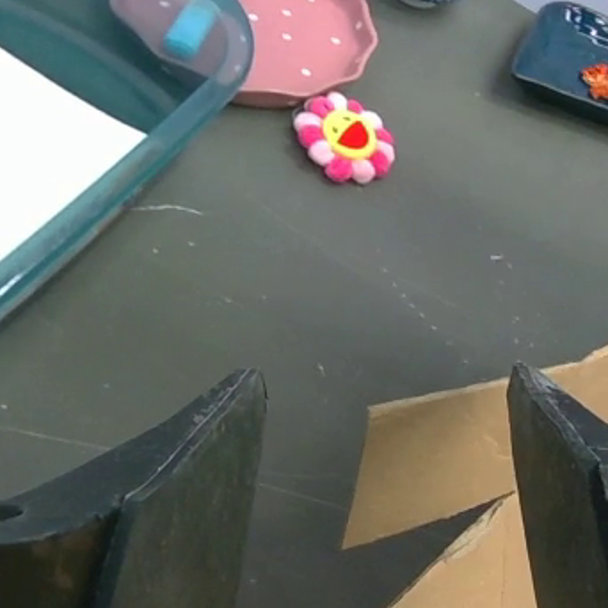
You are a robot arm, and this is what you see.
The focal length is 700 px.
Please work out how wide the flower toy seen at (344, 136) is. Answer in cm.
7.3
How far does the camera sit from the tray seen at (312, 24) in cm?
54.0
